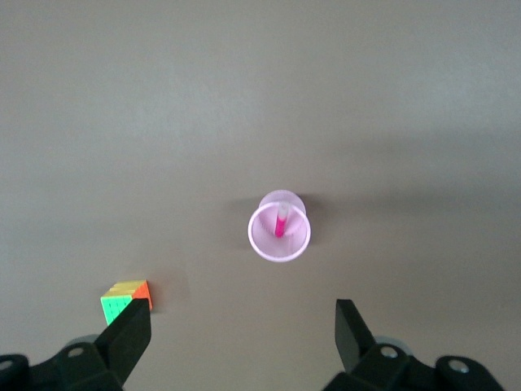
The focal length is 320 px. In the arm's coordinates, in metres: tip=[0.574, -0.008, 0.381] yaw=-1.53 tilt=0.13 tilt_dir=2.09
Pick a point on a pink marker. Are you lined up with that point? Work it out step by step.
Pink marker: pixel (280, 221)
Where the gripper would land: (279, 212)
Error right in the image ≈ -0.001 m
Error up in the image ≈ -0.019 m
Image right, in the arm's axes = (cos(yaw), sin(yaw)) = (cos(-1.53), sin(-1.53)) = (0.041, -0.999)
Image up, in the arm's axes = (-sin(yaw), cos(yaw)) = (0.999, 0.041)
Move = error right * image right + error up * image up = -0.001 * (0.041, -0.999) + (-0.019) * (0.999, 0.041) = (-0.019, 0.000) m
Target = tip + move = (0.574, -0.008) + (-0.019, 0.000) = (0.555, -0.008) m
Length of the move = sqrt((-0.019)^2 + 0.000^2) = 0.019 m
Lined up (within 0.02 m)? 0.019 < 0.02, so yes
